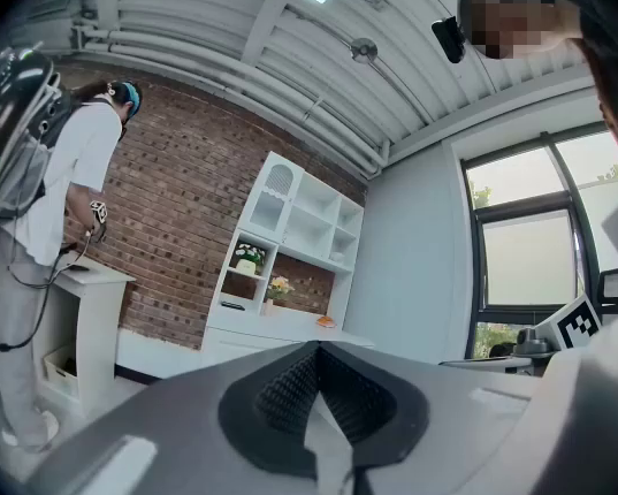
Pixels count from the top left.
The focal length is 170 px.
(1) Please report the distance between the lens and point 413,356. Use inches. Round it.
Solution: Roughly 41 in from the viewpoint.
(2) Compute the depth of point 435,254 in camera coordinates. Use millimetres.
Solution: 1219 mm or so.
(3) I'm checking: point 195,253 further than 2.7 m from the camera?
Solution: Nope
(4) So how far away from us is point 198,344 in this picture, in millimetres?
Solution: 1074 mm.
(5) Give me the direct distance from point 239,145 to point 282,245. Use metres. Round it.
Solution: The distance is about 1.07 m.
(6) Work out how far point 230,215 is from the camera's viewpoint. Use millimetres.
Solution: Its depth is about 1353 mm.
